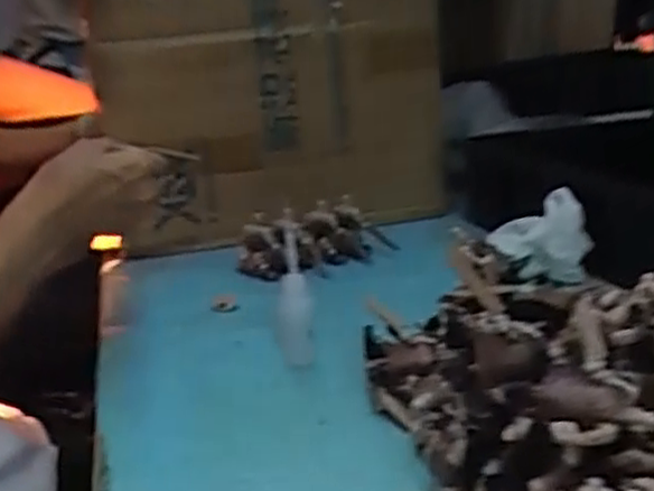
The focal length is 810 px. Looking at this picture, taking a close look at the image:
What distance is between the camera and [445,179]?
35.97 inches

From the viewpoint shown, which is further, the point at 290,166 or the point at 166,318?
the point at 290,166

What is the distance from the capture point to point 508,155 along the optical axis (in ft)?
2.884

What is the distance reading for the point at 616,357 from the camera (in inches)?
15.23

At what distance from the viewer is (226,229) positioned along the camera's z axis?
2.725 ft

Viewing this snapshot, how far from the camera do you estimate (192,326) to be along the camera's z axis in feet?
2.252

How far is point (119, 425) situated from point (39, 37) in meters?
1.298

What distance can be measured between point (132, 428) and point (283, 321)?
0.154 metres

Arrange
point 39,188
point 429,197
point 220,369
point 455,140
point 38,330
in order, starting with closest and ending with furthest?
point 39,188
point 220,369
point 455,140
point 429,197
point 38,330

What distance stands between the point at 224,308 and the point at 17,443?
0.670 ft

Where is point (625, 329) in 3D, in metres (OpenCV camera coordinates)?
(0.138, 0.039, 0.378)

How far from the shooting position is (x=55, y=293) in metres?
1.056

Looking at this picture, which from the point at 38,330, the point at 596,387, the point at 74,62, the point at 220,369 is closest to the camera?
the point at 596,387

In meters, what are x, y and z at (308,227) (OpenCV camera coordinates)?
(-0.018, -0.018, 0.809)

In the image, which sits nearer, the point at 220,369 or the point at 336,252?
the point at 220,369

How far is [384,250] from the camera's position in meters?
0.819

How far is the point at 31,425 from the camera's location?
75.2 cm

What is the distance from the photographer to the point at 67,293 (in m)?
1.034

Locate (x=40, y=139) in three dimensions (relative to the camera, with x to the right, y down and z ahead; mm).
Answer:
(-545, -202, 1538)

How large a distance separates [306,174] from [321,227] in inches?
2.94

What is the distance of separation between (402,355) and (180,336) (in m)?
0.239

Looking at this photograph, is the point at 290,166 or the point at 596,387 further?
the point at 290,166

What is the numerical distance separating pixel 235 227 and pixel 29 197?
0.931 feet
